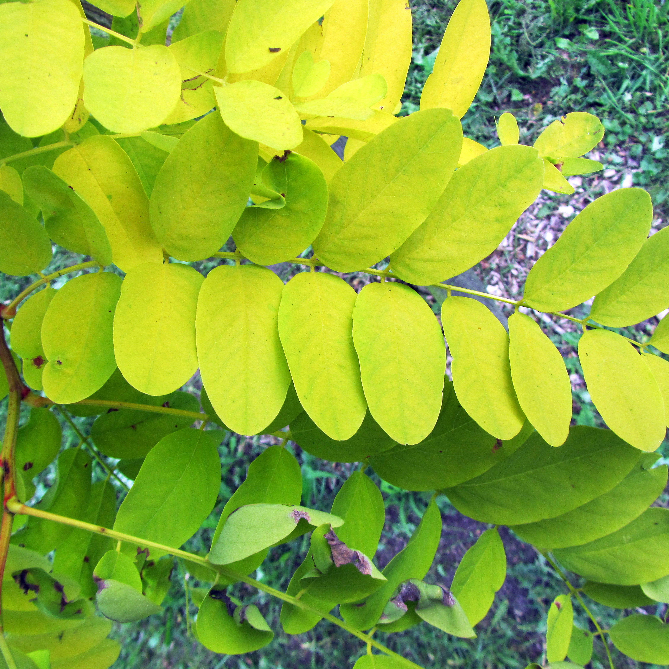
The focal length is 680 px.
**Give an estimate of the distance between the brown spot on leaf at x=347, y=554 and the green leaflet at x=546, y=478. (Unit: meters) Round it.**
0.06m

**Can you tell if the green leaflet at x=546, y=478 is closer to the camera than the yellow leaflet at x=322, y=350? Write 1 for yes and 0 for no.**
0

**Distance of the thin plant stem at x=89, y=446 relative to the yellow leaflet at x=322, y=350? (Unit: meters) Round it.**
0.09m

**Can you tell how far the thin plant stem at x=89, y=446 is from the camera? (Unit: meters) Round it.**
0.20m

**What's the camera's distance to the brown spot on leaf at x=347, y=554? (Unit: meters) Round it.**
0.15m

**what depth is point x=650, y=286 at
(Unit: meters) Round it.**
0.16m

